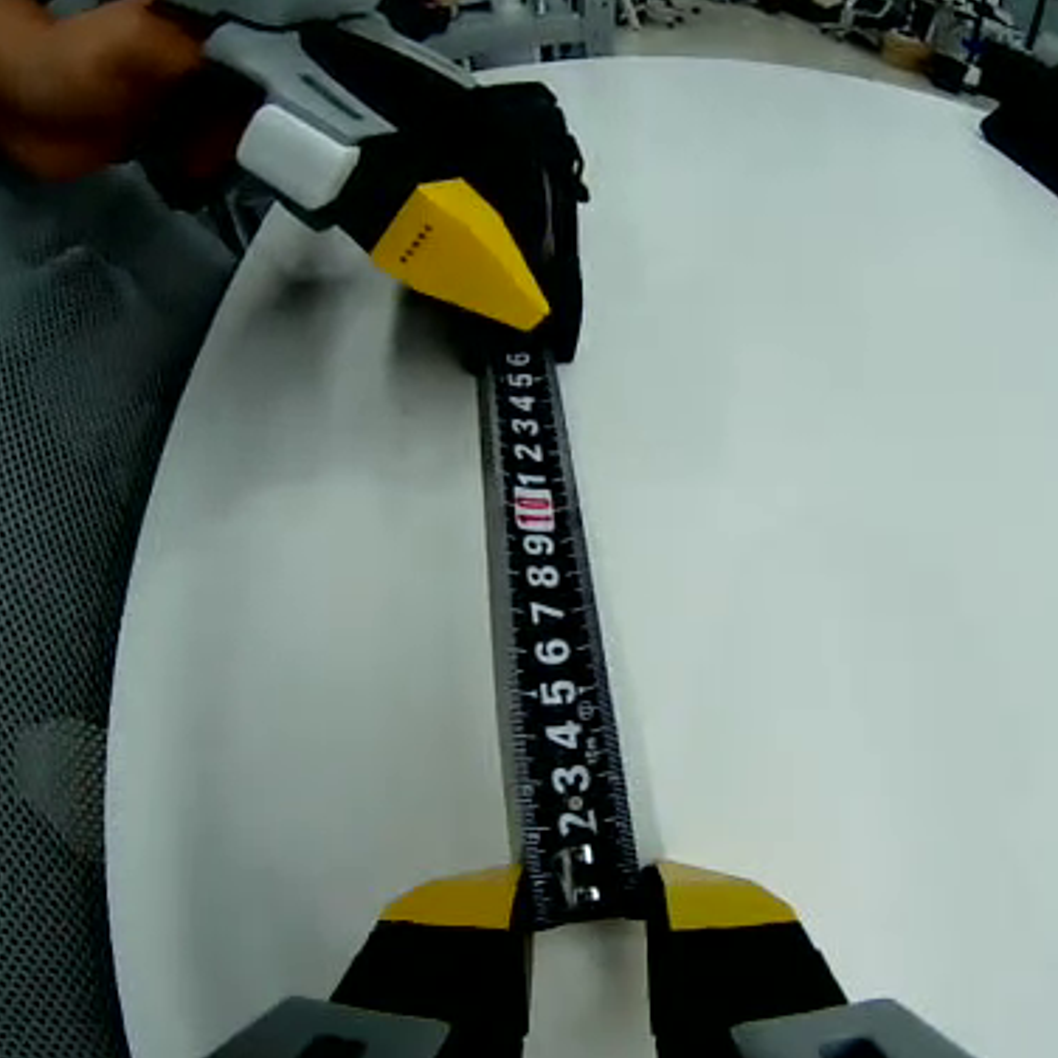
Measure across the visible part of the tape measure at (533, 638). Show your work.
True size ≈ 2.3 cm
Endpoints: (496, 644), (596, 629)
Size in the image = sqrt((596 - 496)^2 + (644 - 629)^2) = 101 px
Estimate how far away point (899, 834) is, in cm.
12.3
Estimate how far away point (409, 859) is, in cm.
12.8
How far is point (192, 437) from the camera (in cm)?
19.1
